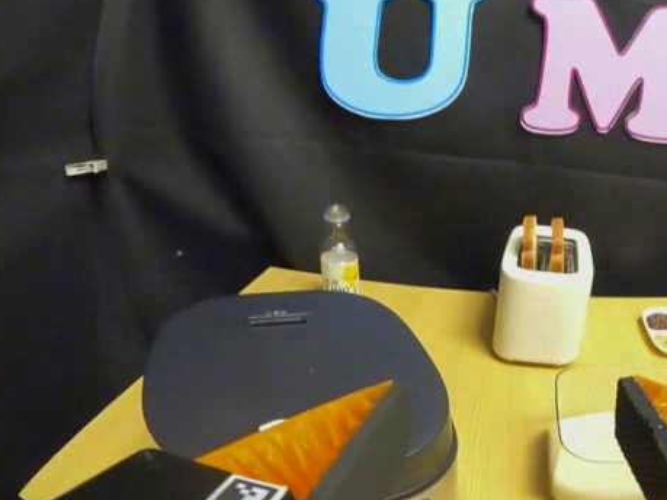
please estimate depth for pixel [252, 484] 3.6in.
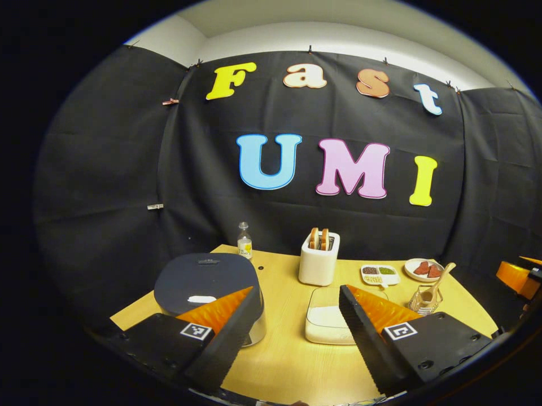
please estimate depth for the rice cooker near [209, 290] 11.7in.
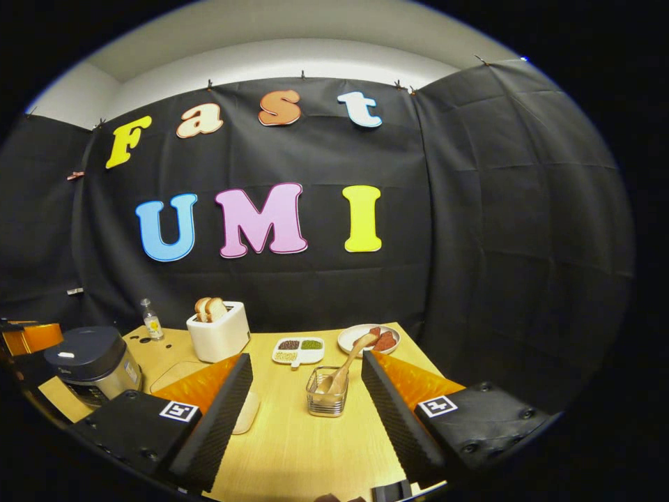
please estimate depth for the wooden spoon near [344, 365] 16.1in.
